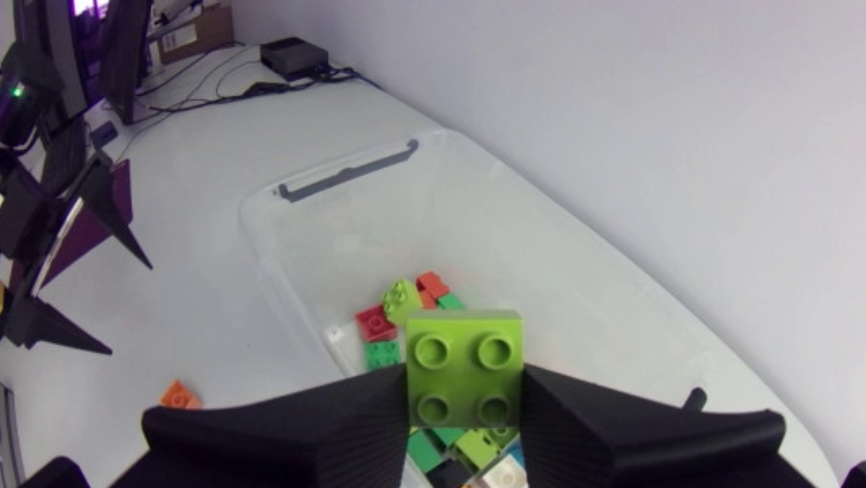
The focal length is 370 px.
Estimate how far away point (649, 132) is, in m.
0.388
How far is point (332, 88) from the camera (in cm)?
66.6
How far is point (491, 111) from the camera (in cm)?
53.1
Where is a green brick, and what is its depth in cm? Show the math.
Location: (463, 350)
Edges: (464, 311), (464, 427)
Span in pixels = 427 - 311 = 116 px
Physical span ≈ 3.3 cm
Depth = focal length · physical span / span in pixels = 370 · 3.3 / 116 = 10.5 cm
